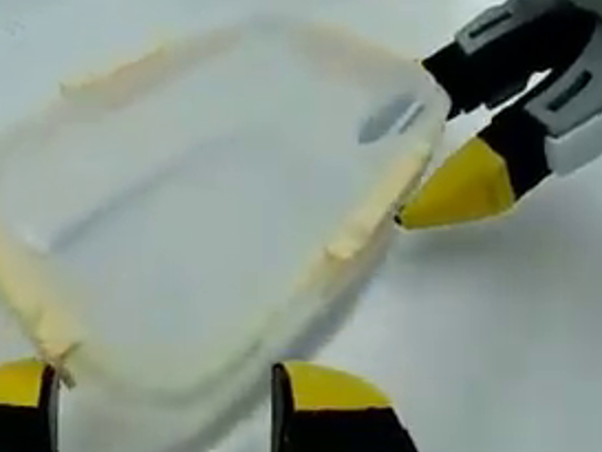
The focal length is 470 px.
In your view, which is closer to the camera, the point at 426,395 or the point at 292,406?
the point at 292,406

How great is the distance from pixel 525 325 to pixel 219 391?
140mm

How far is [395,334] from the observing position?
187mm

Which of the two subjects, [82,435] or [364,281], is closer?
[82,435]

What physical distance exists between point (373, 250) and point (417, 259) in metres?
0.022

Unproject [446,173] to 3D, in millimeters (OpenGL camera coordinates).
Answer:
(58, 19, -178)

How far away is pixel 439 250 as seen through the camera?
0.223 metres

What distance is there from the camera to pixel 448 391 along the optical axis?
0.564ft

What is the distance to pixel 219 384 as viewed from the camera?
0.160 meters

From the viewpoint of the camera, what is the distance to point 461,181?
0.567 ft

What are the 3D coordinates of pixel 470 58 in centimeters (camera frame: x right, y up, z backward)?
(8.6, 7.4, -20.5)

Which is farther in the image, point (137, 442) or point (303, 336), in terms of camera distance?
point (303, 336)

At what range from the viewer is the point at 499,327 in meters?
0.195

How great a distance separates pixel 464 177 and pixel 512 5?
0.105m

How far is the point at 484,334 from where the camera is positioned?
192 millimetres

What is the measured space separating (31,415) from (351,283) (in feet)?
0.475

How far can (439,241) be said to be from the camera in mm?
226
